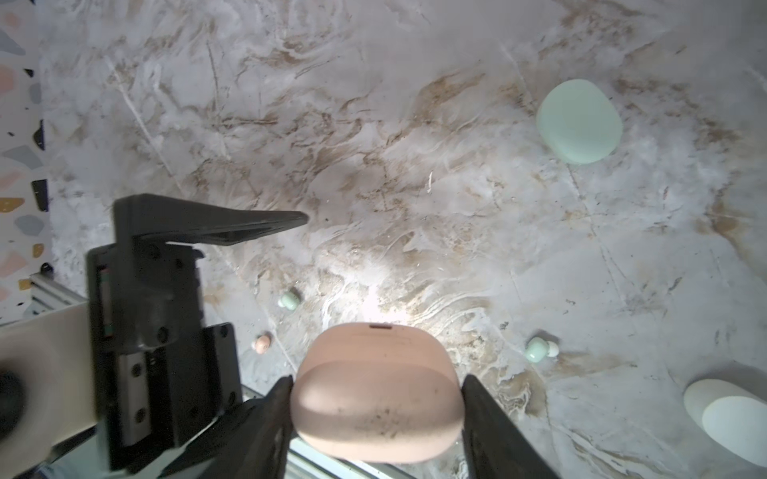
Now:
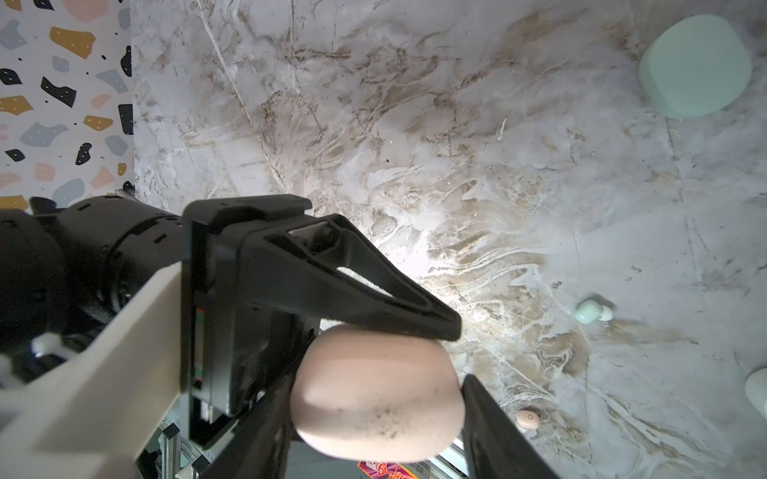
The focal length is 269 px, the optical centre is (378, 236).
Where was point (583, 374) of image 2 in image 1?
[545, 412]
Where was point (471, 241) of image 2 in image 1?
[419, 291]
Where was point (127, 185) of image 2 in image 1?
[45, 267]
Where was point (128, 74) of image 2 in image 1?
[42, 149]
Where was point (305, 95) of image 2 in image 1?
[237, 161]
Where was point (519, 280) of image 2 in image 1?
[469, 325]
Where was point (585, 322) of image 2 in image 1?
[536, 361]
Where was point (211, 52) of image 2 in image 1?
[134, 124]
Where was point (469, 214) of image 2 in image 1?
[412, 265]
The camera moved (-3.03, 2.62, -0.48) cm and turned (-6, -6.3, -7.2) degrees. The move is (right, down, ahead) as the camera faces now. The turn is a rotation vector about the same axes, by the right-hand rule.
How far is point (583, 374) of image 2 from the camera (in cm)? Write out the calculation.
Match in image 1: (545, 412)
Lens distortion: small, but non-square pixels can throw off triangulation
Estimated depth: about 25.7 cm
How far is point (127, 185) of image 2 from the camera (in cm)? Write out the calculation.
Match in image 1: (45, 267)
Lens distortion: small
Without the rotation = (45, 267) rotated by (6, 6.3, 7.2) degrees = (111, 201)
Disparity in x = 111 - 127 = -16 px
Pixels from centre = 111 - 378 = -267 px
Depth = (focal length * move right - pixels from centre * move ahead) / disparity = (269 * (-3.03) - (-267) * (-0.48)) / (-16) = (-815.07 - 128.16) / (-16) = -943.23 / (-16) = 59.0 cm
